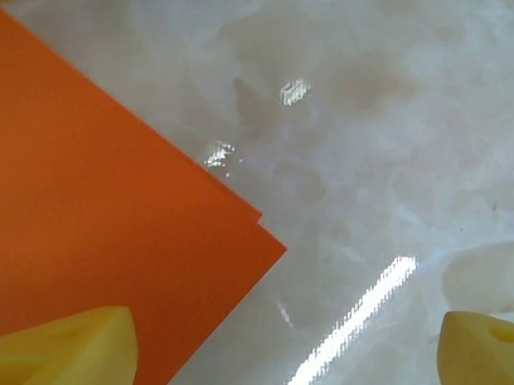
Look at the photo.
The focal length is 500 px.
forward distance from the jaw tips along the gripper's pointing direction to the paper near (40, 174): 1.8 in.
EE-frame vertical error the paper near (40, 174): 0.4 in up.
lateral gap from the gripper to the paper near (40, 174): 2.6 in to the left.
